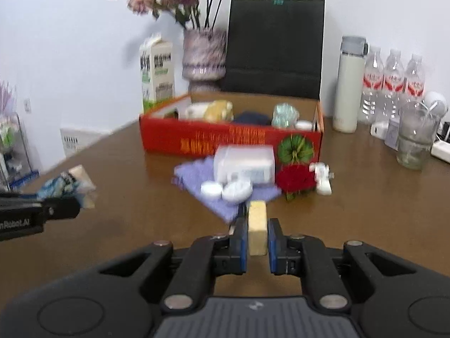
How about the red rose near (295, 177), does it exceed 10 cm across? no
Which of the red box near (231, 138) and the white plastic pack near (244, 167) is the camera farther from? the red box
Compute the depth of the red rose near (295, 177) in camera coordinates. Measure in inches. 14.1 in
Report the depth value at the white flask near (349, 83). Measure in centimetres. 57.8 cm
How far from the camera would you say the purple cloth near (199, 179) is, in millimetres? 379 mm
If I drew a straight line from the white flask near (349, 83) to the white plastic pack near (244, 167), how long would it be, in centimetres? 37.6 cm
